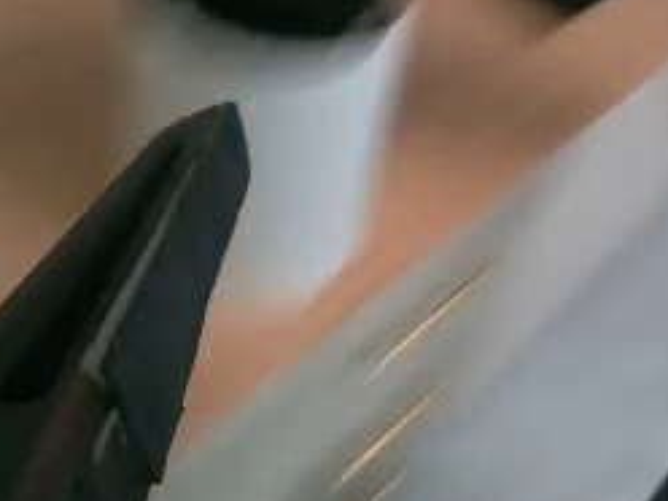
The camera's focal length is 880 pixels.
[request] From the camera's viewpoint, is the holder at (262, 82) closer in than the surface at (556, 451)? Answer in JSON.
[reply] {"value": true}
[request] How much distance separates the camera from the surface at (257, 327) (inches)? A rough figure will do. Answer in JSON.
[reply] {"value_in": 22}
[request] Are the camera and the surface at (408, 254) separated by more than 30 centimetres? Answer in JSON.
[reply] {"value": true}
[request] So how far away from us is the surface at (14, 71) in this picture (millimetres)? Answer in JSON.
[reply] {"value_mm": 662}
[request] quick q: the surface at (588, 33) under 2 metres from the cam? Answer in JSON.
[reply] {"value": true}
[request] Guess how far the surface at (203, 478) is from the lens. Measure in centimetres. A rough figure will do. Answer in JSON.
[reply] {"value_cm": 54}
